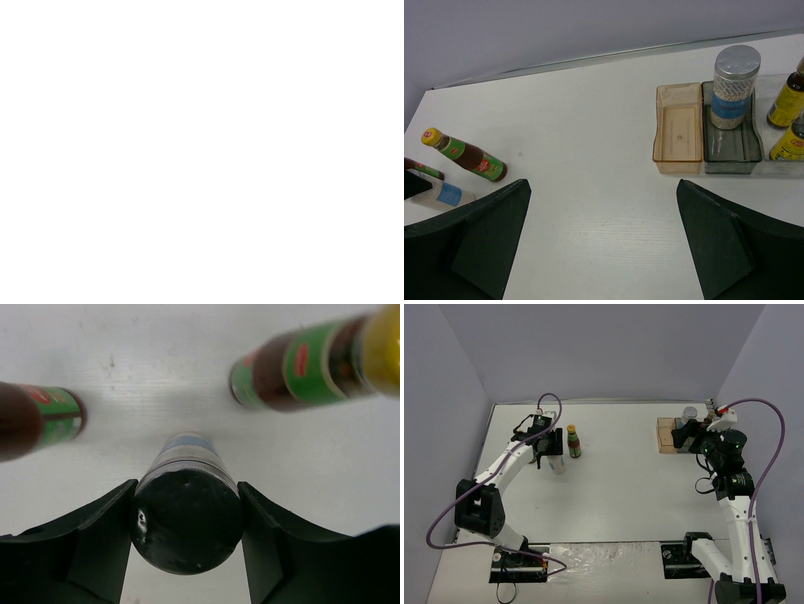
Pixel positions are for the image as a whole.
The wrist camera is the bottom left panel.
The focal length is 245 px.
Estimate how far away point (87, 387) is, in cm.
23.7
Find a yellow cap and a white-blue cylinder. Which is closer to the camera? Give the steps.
Yellow cap: at (382, 351), depth ≈ 7.2 cm
White-blue cylinder: at (187, 519), depth ≈ 11.2 cm
Comparison: 7.2 < 11.2
Closer to the camera: yellow cap
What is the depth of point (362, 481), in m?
0.28
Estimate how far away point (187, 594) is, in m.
0.30
